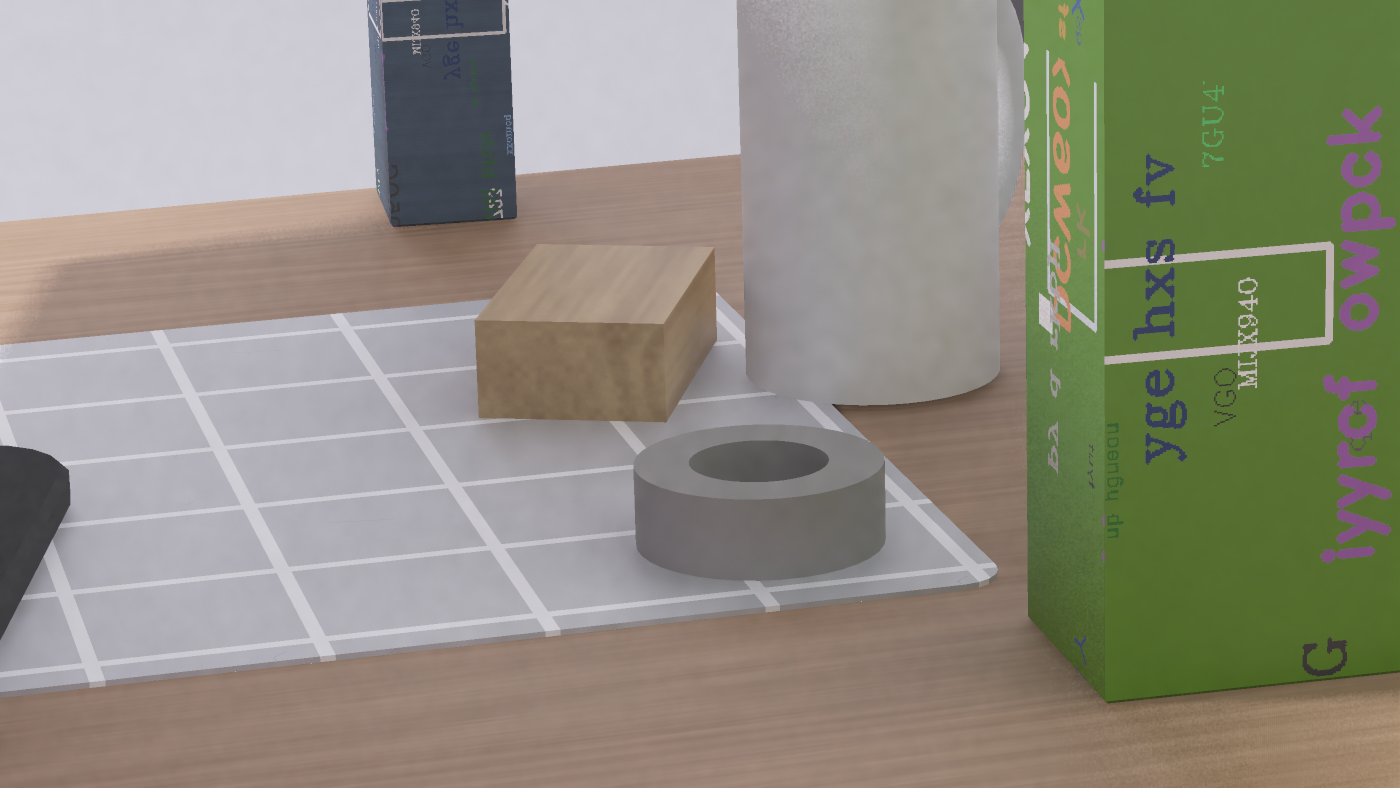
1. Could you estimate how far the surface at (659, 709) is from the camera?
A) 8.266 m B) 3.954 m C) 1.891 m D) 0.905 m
D
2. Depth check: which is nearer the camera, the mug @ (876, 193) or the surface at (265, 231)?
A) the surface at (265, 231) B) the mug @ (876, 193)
B
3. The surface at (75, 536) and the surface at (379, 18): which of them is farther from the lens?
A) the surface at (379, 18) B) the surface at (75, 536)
A
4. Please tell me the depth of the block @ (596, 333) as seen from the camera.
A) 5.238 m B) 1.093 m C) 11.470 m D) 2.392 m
B
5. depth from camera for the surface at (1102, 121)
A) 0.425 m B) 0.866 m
B
